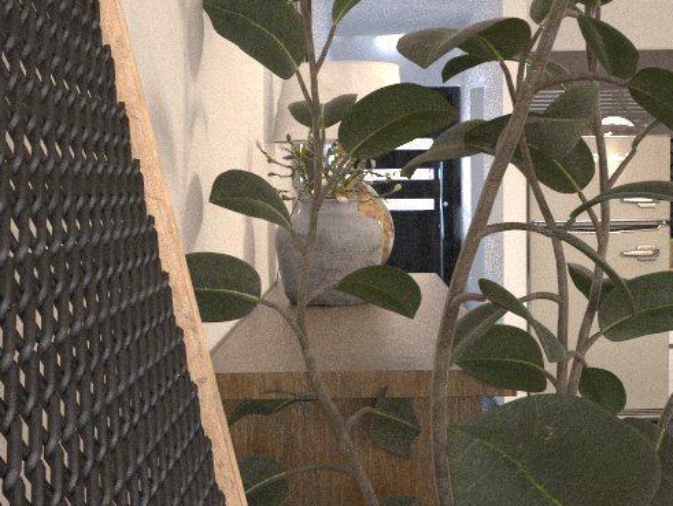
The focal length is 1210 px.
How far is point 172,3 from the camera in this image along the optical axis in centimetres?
164

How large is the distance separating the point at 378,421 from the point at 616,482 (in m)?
1.12

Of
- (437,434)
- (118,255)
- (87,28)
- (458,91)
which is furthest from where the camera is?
(458,91)

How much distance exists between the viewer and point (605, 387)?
1.55 metres

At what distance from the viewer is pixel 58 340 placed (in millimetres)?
565

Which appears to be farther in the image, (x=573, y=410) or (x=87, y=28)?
(x=87, y=28)

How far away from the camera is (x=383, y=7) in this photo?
889 centimetres

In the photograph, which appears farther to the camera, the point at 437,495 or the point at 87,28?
the point at 437,495

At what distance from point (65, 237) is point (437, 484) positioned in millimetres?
696

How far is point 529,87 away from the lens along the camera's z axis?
3.93 feet

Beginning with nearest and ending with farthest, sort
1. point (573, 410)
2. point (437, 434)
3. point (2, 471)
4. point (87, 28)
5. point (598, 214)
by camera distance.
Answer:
point (2, 471), point (573, 410), point (87, 28), point (437, 434), point (598, 214)

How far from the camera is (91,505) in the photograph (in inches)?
21.3

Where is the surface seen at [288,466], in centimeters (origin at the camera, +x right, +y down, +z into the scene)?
(-7, 31, 175)

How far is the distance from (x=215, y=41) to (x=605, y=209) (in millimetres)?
830

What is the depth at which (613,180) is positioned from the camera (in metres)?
1.60

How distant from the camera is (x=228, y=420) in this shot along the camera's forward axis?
5.73ft

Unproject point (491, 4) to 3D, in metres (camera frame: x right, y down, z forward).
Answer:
(0.99, -1.58, 7.80)

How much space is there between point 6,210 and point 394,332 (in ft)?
5.41

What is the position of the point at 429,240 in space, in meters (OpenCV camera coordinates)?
(0.83, -0.11, 10.73)

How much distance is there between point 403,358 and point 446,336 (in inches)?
24.2

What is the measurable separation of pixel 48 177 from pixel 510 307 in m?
0.59

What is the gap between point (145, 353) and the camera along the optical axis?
2.37 feet
